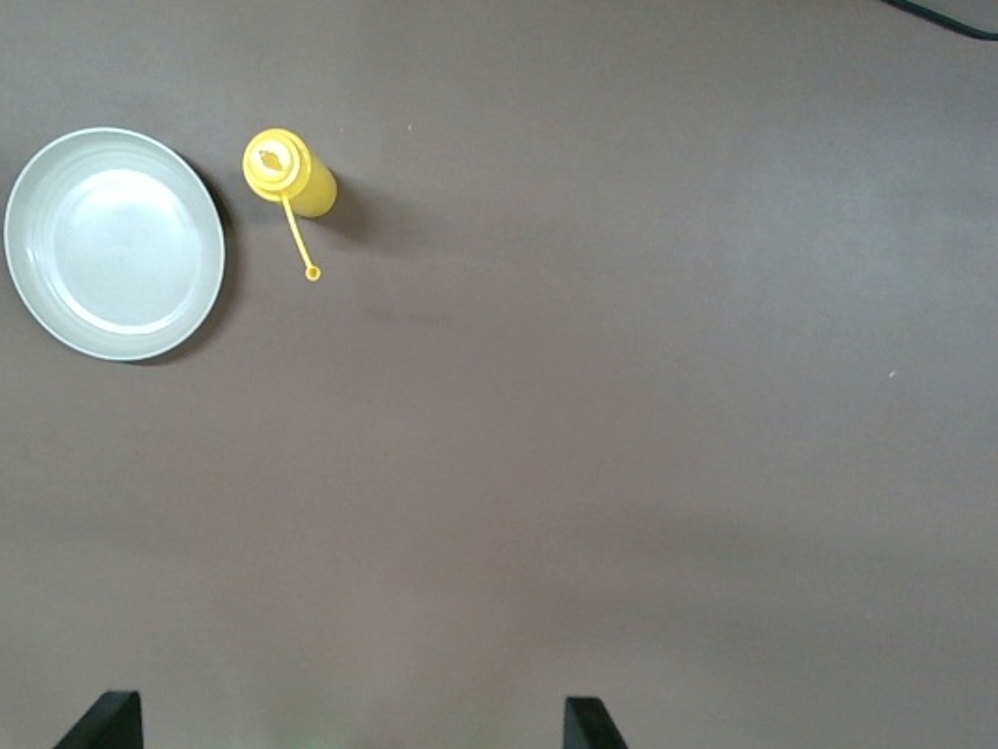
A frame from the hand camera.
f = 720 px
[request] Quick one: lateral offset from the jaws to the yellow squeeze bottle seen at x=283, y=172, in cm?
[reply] left by 7.0
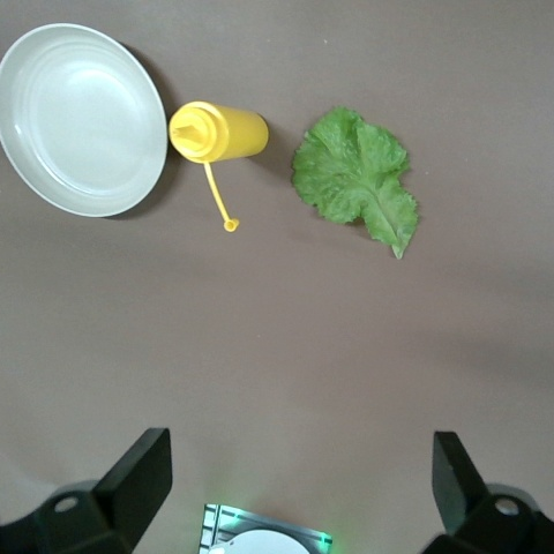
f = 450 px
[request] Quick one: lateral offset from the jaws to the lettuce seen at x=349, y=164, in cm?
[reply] right by 2.9
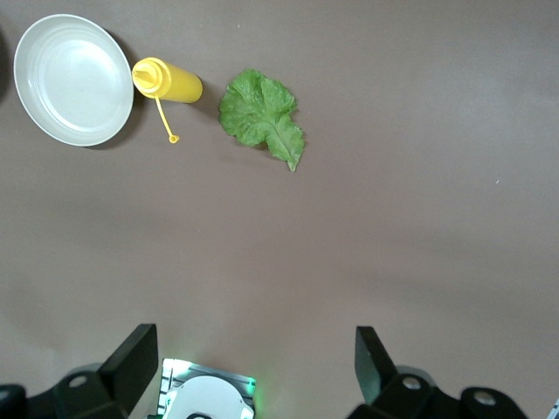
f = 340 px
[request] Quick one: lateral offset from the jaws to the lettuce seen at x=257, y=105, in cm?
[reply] left by 2.4
